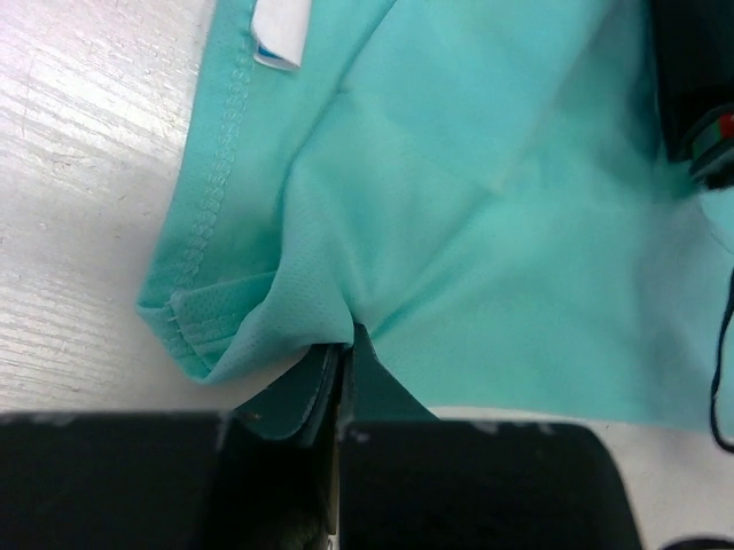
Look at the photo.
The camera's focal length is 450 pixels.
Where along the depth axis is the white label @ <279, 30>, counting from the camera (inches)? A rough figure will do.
5 in
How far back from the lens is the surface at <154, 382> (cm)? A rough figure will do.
13 cm
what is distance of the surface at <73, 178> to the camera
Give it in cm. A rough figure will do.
11 cm
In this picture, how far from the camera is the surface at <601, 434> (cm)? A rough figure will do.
23 cm
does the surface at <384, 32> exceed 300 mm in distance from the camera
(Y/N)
N
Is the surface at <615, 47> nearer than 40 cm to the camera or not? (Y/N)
Y
